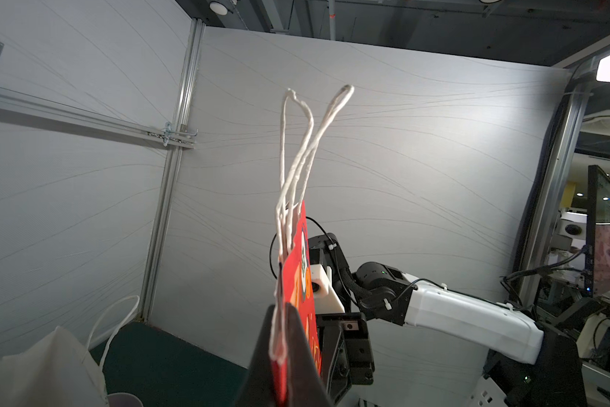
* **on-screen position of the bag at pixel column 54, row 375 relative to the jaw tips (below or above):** below
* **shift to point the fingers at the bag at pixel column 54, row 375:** left: 31.3 cm / down: 29.3 cm
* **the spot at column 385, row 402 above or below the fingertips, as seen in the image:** below
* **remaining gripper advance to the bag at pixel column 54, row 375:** 12.6 cm
